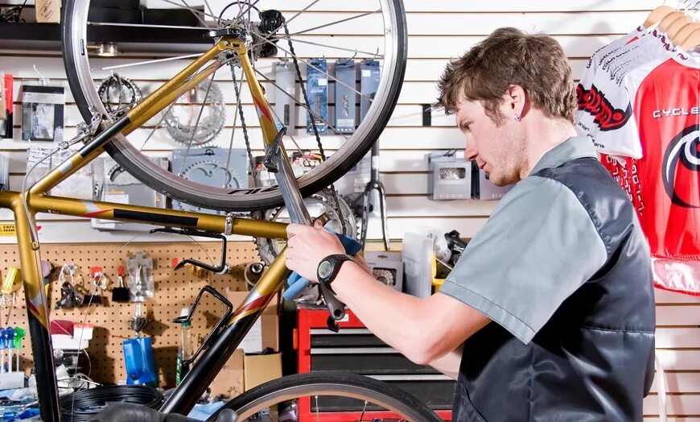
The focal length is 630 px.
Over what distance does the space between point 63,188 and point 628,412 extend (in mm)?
2232

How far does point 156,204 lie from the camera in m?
2.57

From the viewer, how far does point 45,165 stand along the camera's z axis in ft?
8.41

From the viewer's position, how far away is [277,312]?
8.20ft

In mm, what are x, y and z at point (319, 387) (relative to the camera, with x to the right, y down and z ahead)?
(-86, 490, 1750)

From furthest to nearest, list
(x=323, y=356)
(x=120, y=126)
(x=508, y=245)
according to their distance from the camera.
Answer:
(x=323, y=356), (x=120, y=126), (x=508, y=245)

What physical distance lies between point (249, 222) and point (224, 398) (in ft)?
3.68

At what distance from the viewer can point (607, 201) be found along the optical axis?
3.46ft

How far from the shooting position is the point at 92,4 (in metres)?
2.30

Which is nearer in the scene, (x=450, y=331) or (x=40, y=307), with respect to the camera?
(x=450, y=331)

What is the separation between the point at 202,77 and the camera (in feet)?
5.16

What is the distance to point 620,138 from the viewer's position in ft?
7.95

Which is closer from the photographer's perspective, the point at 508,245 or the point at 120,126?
the point at 508,245

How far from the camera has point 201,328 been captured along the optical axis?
264 cm

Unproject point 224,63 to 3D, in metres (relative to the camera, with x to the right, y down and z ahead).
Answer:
(-0.30, -0.36, 1.53)

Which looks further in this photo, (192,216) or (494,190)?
(494,190)

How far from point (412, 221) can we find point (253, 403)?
1289 mm

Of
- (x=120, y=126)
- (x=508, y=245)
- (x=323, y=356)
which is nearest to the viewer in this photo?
(x=508, y=245)

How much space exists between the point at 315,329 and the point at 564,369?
134 centimetres

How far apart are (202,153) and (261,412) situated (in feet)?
3.59

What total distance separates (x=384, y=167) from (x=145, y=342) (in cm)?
124

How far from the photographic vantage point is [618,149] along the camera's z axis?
243cm

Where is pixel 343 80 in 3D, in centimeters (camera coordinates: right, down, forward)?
(-3, -55, 266)
